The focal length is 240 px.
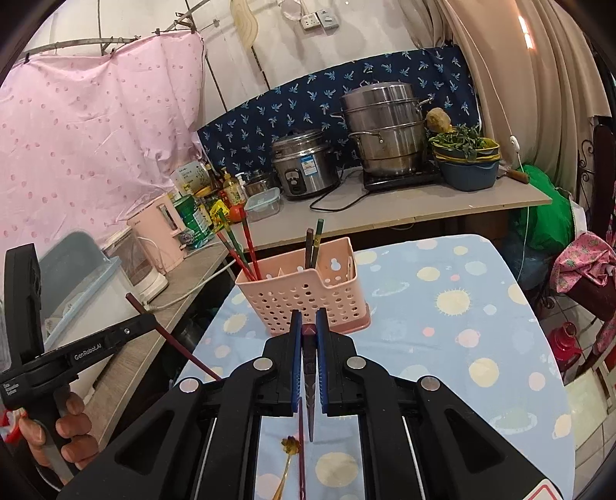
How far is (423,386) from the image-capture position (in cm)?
6.4

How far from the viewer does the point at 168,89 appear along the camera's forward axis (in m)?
0.796

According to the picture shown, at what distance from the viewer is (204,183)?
115.9 cm

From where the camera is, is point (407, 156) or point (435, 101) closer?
point (407, 156)

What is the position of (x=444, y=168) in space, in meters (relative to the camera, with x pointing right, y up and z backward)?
(0.422, 0.282, -0.623)

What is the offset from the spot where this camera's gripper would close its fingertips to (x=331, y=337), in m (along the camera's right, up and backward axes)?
(0.008, 0.003, 0.032)

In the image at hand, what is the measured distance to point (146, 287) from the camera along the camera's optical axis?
0.606 metres

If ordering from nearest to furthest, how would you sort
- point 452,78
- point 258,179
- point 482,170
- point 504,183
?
point 482,170
point 504,183
point 452,78
point 258,179

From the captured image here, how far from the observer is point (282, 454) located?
23.7 cm

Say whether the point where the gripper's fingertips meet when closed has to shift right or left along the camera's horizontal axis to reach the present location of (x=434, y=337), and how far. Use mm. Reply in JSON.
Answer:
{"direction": "right", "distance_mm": 187}

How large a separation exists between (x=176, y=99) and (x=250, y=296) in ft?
3.801

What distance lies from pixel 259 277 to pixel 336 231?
30.6cm

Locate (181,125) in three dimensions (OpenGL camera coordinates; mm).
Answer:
(-649, 671, -941)

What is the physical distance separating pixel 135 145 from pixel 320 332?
112.6cm

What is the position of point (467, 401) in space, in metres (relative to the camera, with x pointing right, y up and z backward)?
(0.197, -0.179, -0.209)

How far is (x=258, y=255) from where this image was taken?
30.43 inches

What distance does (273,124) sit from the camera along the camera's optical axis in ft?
3.388

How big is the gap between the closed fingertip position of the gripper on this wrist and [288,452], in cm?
24.6

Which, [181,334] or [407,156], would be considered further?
[407,156]

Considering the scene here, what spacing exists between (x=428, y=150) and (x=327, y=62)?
69.5 centimetres

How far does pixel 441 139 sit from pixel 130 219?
101.3 centimetres

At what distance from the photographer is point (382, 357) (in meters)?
0.321

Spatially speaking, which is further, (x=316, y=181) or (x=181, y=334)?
(x=316, y=181)

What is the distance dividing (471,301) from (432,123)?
2.286ft

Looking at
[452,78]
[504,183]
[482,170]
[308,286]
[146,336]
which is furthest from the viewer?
[452,78]

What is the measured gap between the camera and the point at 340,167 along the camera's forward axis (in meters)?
1.152

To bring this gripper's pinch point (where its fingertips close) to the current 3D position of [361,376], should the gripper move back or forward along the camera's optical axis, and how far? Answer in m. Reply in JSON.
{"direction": "back", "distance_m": 0.059}
